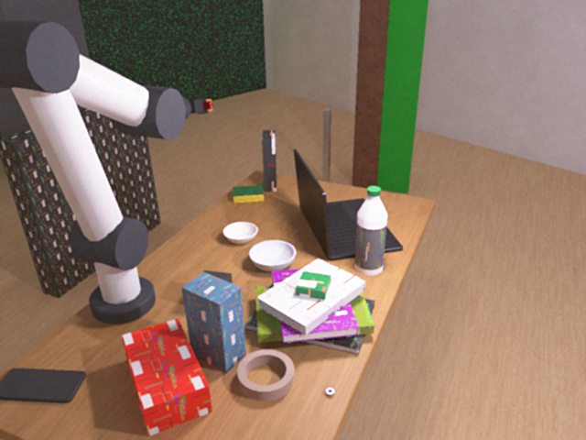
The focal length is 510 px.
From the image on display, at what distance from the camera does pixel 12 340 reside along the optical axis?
2133 mm

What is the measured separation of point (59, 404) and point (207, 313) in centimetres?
30.6

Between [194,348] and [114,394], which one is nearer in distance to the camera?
[114,394]

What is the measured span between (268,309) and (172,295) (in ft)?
0.881

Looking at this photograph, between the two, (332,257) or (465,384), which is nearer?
(332,257)

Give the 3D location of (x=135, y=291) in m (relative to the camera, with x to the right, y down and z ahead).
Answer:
(-0.344, 0.157, 1.105)

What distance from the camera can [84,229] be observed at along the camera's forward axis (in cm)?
99.3

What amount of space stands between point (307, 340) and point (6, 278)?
210.1 cm

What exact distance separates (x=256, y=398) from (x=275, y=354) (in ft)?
0.314

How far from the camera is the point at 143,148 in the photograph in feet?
8.967

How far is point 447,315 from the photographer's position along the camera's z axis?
222.9 cm

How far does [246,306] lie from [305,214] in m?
0.421

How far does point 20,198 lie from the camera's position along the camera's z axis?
84.67 inches

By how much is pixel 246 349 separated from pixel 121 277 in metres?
0.306

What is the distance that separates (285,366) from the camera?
0.946m

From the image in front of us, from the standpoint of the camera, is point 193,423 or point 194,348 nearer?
point 193,423

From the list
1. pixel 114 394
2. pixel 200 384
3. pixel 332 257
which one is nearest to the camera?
pixel 200 384

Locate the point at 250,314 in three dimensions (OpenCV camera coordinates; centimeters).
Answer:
(-9.3, 20.6, 110.5)

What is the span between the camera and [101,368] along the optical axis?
0.971m

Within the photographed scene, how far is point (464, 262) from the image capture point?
2592 millimetres

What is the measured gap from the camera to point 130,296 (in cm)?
109.7

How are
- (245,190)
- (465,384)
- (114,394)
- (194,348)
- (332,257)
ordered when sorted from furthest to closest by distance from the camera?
(465,384)
(245,190)
(332,257)
(194,348)
(114,394)

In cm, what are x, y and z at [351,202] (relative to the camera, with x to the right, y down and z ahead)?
(17.7, -5.4, 154.8)
